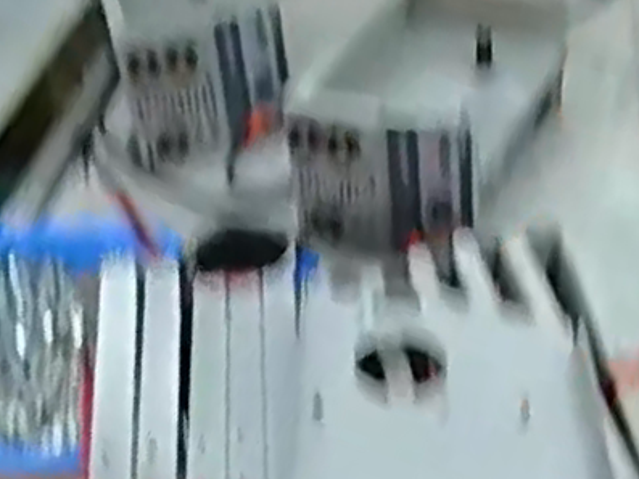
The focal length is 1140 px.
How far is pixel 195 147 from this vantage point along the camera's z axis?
115.9 centimetres

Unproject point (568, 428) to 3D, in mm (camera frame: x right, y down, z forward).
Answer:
(134, 102, 603)

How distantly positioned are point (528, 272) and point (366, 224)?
28.0cm

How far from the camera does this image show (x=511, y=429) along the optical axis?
61.0 centimetres

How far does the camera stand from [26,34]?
1497mm

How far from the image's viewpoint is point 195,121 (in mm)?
1143

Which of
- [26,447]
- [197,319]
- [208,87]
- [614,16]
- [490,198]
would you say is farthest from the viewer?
[614,16]

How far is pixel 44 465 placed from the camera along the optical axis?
83.0 centimetres

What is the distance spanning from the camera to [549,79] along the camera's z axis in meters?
1.103

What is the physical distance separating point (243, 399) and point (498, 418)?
0.140 m

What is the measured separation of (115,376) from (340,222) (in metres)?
0.423

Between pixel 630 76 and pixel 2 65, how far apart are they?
2.498 ft

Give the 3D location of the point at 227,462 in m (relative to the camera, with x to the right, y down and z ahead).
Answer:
(-0.047, 0.116, 0.598)

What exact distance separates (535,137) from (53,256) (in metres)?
0.478

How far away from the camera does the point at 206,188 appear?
115.6 cm

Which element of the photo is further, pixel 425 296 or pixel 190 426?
pixel 425 296

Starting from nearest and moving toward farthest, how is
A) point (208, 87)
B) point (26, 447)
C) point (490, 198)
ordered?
point (26, 447), point (490, 198), point (208, 87)

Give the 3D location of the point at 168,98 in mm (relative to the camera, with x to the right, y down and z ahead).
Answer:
(-146, -136, 1125)

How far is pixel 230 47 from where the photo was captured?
1125 millimetres

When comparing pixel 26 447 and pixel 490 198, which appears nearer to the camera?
pixel 26 447

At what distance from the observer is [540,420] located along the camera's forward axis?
2.003 ft

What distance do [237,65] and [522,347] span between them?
56.2 centimetres

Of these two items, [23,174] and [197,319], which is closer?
[197,319]
